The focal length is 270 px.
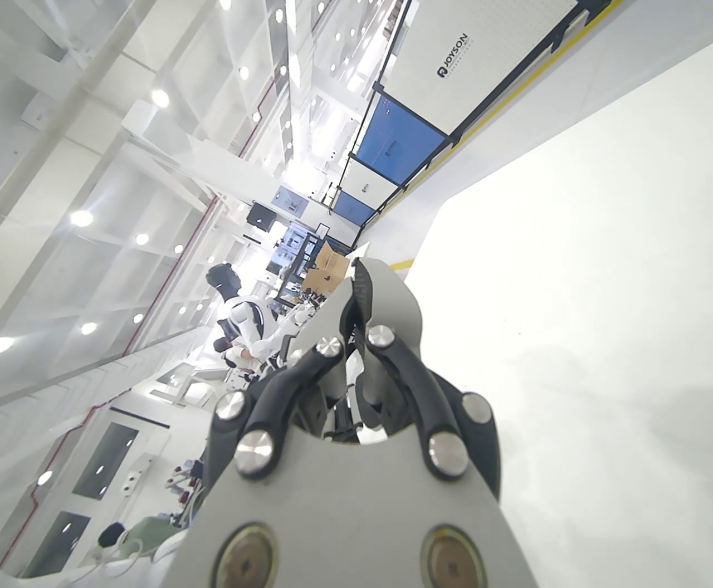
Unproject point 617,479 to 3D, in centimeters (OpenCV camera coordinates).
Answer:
(16.6, 12.8, 16.2)

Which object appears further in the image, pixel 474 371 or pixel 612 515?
pixel 474 371

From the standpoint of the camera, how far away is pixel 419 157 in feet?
10.37

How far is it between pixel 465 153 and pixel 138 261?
5.75 meters

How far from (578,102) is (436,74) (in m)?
1.33

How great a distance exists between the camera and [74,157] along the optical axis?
300.8 centimetres

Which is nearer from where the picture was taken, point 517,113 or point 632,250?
point 632,250

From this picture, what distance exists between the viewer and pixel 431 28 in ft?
6.25

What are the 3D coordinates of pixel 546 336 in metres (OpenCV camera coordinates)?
(0.185, 0.053, 0.251)

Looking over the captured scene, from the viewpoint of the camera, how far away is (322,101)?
5429mm

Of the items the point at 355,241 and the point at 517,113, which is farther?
the point at 355,241

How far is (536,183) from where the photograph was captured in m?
0.37

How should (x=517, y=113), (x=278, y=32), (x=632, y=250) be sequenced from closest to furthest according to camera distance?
(x=632, y=250) → (x=517, y=113) → (x=278, y=32)

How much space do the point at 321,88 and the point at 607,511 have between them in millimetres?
6757

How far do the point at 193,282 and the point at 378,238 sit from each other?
4.71m

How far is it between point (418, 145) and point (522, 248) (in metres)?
3.12

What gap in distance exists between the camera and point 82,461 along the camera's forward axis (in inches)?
166.47

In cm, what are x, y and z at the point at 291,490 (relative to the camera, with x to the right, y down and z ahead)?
(-1.5, 4.5, 5.3)

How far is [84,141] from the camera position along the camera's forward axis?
3.04 metres

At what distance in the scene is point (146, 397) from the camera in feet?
15.99

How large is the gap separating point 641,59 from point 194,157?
558.6 centimetres

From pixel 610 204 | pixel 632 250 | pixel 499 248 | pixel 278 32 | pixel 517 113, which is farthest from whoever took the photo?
pixel 278 32

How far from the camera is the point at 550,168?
354 mm
